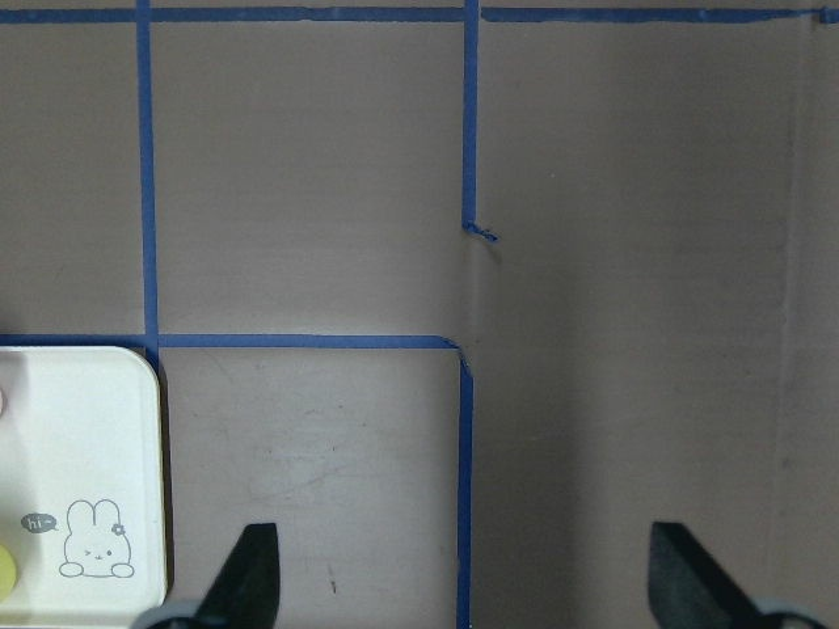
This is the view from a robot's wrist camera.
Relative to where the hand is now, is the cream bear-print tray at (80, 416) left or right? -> left
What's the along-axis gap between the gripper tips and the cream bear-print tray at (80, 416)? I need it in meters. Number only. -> 0.30
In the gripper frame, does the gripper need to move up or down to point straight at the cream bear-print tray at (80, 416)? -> down
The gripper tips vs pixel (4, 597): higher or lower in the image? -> higher
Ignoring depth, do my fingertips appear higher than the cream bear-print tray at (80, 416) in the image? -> no
